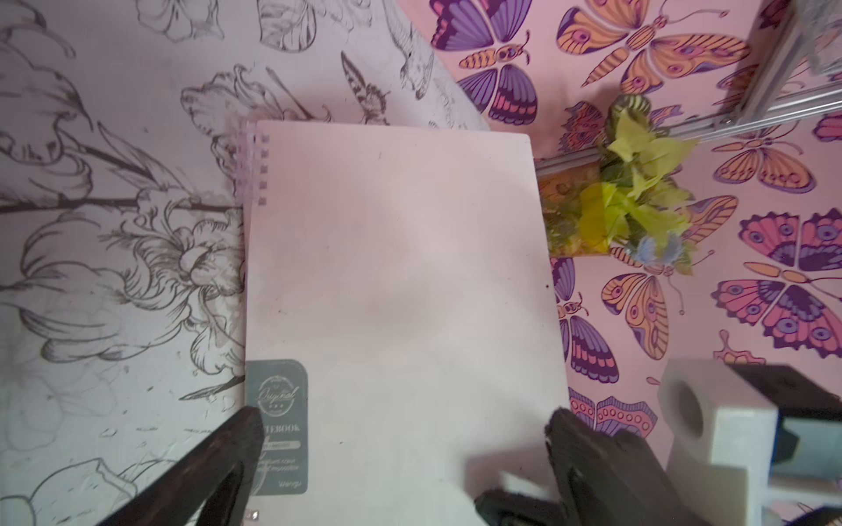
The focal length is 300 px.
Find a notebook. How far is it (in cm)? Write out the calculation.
Position in the image: (408, 382)
Opposite edges: (246, 323), (558, 324)
Span in the image = sqrt((558 - 246)^2 + (324 - 323)^2) = 312 px
Real span ≈ 18.9 cm
Depth = focal length * real span / span in the image = 300 * 18.9 / 312 = 18.2 cm
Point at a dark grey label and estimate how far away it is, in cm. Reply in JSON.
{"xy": [276, 378], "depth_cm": 16.5}
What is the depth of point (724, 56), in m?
0.455
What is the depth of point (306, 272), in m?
0.174
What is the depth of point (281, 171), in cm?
17.9
